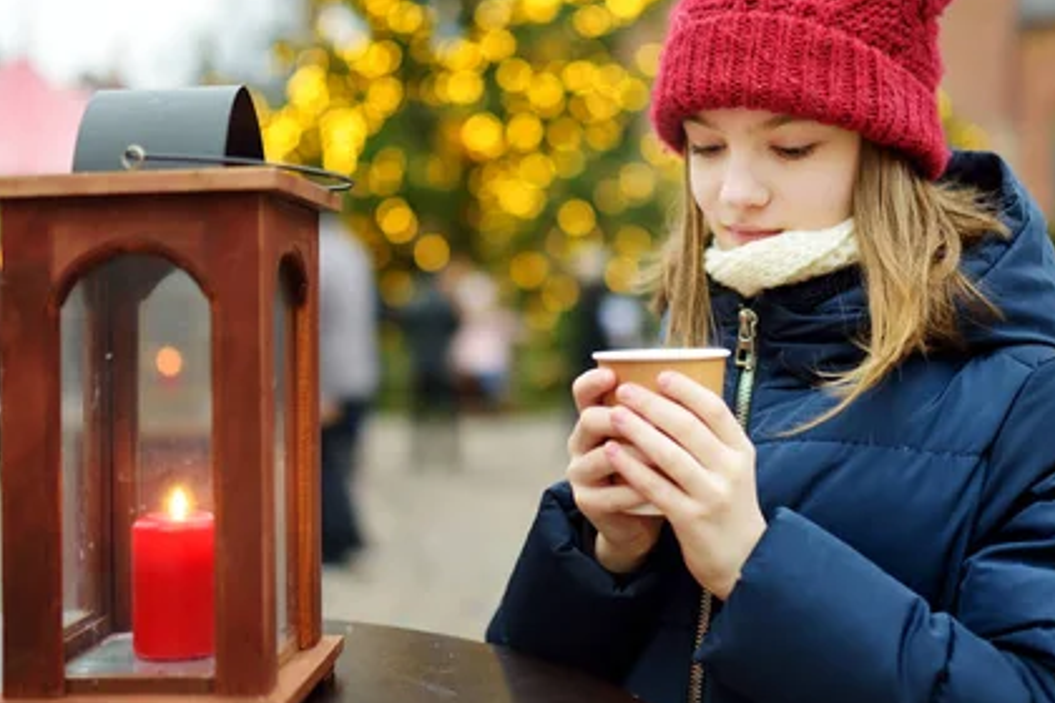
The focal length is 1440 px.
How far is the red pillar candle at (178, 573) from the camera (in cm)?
119.6
